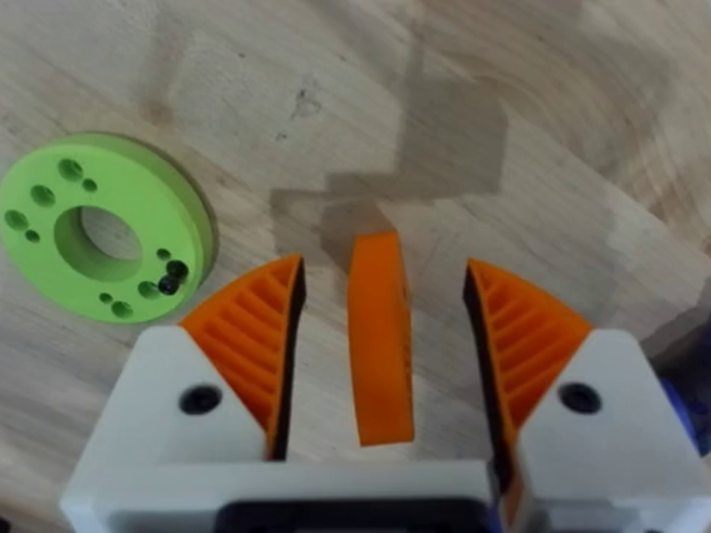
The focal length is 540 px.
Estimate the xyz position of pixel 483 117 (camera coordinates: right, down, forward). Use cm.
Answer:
(5.3, -6.2, 22.2)

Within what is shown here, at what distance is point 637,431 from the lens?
10.8cm

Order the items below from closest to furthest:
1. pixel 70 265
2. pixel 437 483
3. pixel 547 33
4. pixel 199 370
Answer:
pixel 437 483, pixel 199 370, pixel 547 33, pixel 70 265

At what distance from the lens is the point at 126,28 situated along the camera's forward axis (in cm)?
21.3

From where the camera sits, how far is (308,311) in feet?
0.91

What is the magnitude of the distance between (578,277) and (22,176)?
0.25 meters

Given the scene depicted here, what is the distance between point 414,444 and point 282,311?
20.2cm

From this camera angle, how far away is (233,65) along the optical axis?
21.8 centimetres

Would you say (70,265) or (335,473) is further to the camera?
(70,265)

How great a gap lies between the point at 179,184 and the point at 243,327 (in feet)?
0.37

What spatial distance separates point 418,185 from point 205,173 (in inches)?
3.73

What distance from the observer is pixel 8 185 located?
9.09 inches

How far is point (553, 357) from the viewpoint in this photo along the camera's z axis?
0.13 metres

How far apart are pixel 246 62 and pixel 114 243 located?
109 millimetres

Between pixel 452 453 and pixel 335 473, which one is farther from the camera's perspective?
pixel 452 453

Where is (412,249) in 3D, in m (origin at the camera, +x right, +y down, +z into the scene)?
(0.027, -0.008, 0.256)

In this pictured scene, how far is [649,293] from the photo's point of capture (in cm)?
26.0

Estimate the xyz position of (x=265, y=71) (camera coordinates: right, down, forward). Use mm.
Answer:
(-36, -78, 218)

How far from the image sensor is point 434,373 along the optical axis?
11.58 inches

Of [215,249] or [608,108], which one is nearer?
[608,108]

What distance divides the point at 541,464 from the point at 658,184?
176 mm

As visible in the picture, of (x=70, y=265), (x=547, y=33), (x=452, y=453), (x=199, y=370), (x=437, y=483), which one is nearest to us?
(x=437, y=483)

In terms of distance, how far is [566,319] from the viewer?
0.14 metres
